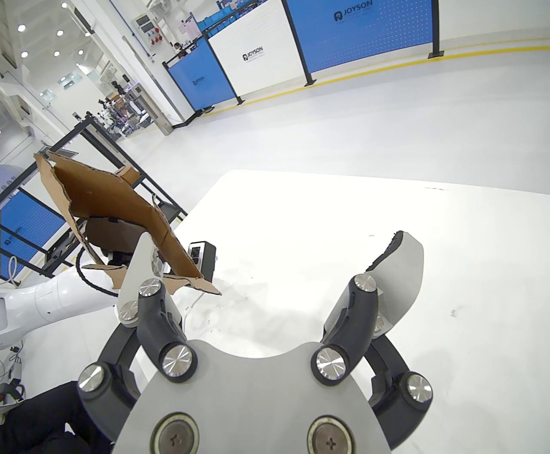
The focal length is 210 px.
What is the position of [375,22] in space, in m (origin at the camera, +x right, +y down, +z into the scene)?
(1.238, -2.182, 2.006)

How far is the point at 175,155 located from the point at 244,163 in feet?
5.936

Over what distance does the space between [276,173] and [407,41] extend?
9.019ft

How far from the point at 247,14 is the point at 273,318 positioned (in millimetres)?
3616

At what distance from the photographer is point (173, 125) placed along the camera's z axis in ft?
14.523

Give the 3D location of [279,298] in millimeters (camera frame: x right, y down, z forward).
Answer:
(32, 138, 382)

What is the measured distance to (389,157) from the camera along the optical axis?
139.1 cm

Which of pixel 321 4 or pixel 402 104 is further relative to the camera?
pixel 321 4

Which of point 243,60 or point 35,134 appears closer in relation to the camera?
point 243,60

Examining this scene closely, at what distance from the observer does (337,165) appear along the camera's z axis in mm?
1577

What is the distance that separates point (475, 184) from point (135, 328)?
5.003ft

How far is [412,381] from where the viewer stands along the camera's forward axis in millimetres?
66

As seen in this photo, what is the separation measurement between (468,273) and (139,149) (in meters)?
5.432

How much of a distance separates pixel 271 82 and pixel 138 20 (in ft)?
8.460

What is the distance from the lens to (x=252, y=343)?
0.354 meters

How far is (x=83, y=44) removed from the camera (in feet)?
12.990

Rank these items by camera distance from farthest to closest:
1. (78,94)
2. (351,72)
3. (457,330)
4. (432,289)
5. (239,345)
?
(78,94)
(351,72)
(239,345)
(432,289)
(457,330)

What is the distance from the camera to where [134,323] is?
82 millimetres

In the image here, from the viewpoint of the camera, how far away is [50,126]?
379.1 cm

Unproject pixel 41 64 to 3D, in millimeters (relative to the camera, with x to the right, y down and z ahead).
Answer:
(-4307, -3159, 3635)

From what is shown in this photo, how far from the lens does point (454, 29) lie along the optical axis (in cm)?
172.7

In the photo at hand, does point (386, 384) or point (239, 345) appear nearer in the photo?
point (386, 384)

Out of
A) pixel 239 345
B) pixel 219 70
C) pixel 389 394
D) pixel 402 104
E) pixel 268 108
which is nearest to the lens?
pixel 389 394
